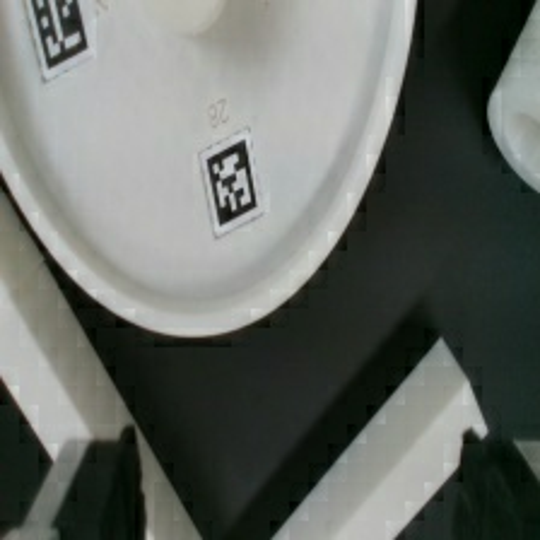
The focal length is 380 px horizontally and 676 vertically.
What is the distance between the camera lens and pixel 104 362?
0.670 feet

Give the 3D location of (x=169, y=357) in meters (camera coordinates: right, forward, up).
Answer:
(-0.056, 0.205, -0.028)

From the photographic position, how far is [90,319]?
200 millimetres

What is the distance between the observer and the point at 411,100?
0.187 m

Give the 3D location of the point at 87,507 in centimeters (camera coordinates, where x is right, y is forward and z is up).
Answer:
(-3.3, 6.7, -2.4)

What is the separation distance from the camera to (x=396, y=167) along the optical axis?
192 millimetres

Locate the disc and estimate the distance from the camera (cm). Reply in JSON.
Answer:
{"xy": [218, 169], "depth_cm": 18.6}

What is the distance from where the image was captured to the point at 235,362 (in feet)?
0.678

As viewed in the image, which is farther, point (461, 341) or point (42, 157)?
point (461, 341)

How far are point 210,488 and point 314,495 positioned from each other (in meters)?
0.059

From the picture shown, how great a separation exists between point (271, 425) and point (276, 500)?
0.091 feet

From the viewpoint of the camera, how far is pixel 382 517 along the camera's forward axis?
19.1cm

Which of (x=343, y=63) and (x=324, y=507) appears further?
(x=324, y=507)

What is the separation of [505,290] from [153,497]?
0.652 ft

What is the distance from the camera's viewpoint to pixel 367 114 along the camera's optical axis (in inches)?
7.21

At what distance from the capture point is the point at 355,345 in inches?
8.16

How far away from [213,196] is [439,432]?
0.129m
